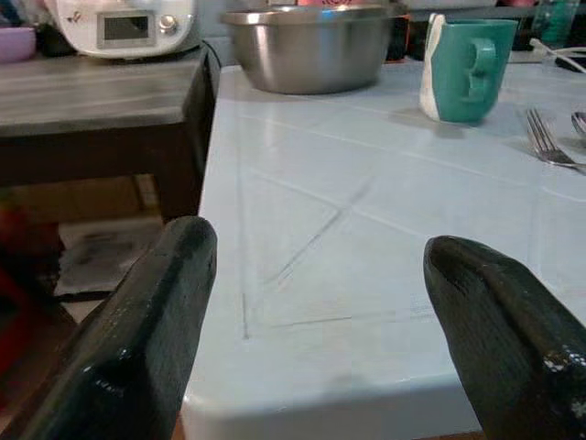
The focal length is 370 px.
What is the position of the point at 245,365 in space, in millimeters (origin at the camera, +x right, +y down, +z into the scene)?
(-19, 58, 145)

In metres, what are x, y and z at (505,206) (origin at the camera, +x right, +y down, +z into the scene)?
(0.139, -0.008, 0.244)

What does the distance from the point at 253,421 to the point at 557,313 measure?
0.350ft

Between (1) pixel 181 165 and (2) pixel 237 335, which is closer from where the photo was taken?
(2) pixel 237 335

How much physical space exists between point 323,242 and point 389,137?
0.19 meters

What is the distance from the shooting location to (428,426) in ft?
0.49

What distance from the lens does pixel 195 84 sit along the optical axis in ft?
2.10

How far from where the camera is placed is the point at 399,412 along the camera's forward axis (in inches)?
5.59

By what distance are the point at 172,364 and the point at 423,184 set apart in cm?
24.3

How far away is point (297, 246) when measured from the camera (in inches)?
8.40

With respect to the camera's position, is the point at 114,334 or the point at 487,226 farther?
the point at 487,226

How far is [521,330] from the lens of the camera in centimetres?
6.3

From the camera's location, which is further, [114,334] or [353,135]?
[353,135]

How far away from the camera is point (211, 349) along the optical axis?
0.15 metres

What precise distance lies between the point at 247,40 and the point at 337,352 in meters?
0.47

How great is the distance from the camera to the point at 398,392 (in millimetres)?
138

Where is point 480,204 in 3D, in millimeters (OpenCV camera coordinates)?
(124, -9, 247)

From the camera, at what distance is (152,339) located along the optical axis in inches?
2.37

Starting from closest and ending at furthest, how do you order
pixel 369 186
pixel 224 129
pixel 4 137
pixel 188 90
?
pixel 369 186 → pixel 224 129 → pixel 4 137 → pixel 188 90

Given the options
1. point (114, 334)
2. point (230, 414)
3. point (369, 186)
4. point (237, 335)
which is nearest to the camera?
point (114, 334)

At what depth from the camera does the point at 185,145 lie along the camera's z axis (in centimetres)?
52.4

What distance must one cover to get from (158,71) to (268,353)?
70.5cm

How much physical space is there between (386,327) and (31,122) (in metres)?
0.51
